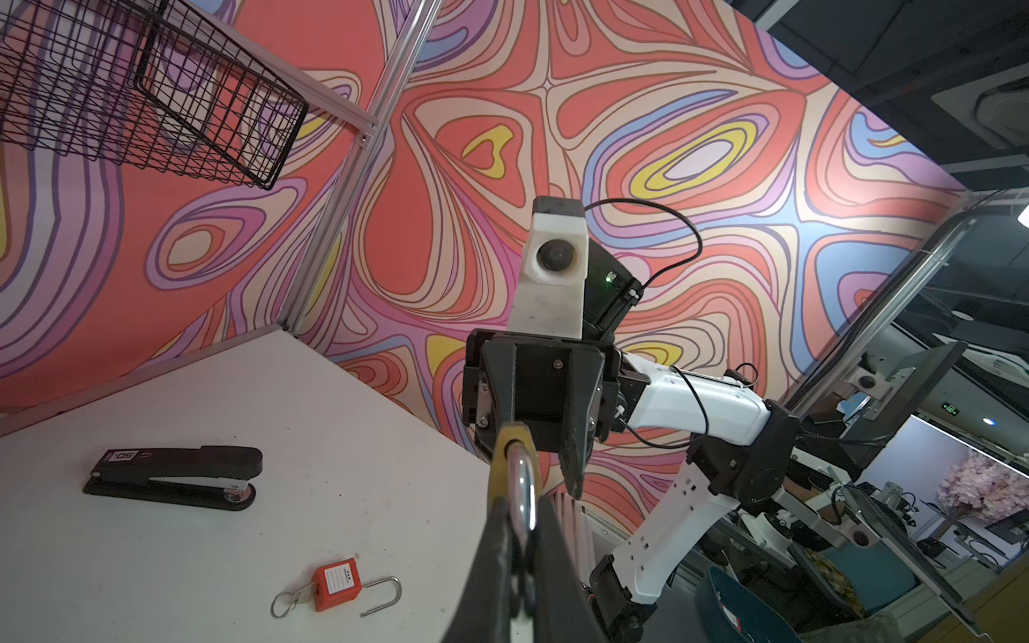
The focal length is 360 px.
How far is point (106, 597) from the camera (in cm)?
33.4
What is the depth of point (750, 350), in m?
0.75
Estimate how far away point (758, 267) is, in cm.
71.6
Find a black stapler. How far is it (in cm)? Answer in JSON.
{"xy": [201, 476], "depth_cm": 44.6}
